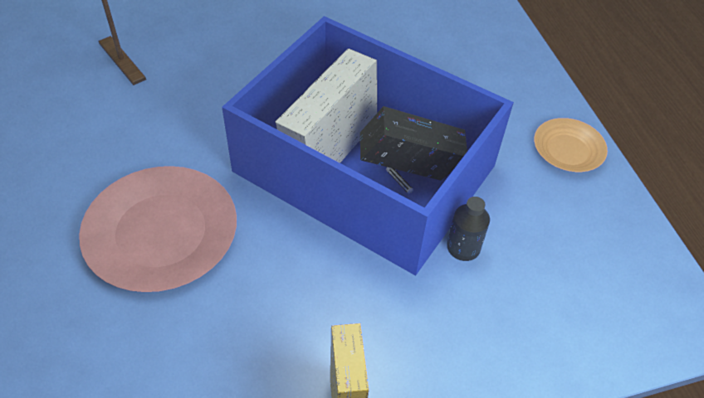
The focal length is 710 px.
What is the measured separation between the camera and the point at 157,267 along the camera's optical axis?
1188 millimetres

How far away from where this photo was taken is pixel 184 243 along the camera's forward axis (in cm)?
122.0

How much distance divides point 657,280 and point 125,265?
2.961 ft

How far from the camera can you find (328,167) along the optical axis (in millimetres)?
1131

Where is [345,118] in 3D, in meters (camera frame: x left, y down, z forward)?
(0.011, -0.144, 1.262)

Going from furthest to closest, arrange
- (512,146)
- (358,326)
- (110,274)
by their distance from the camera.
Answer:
(512,146), (110,274), (358,326)

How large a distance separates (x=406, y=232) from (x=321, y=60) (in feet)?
1.483

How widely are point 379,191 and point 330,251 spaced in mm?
184

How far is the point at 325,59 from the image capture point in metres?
1.411

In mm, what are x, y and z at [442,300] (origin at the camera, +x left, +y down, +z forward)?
(-151, 168, 1173)

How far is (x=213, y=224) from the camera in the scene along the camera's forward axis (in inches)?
48.85

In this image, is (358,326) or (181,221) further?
(181,221)

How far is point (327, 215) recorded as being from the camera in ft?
4.042

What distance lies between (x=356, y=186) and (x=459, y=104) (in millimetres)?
292

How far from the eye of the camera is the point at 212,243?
3.981 ft

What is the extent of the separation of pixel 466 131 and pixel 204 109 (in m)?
0.523

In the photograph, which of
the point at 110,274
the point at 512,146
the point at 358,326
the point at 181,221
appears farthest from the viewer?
the point at 512,146

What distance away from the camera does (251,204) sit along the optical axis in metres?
1.281

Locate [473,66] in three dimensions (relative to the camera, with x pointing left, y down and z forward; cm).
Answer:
(-26.3, -28.6, 152.8)

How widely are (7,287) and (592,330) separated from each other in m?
0.957

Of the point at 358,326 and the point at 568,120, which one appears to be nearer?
the point at 358,326

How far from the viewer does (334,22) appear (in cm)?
133.8

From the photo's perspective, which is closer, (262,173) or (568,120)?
(262,173)
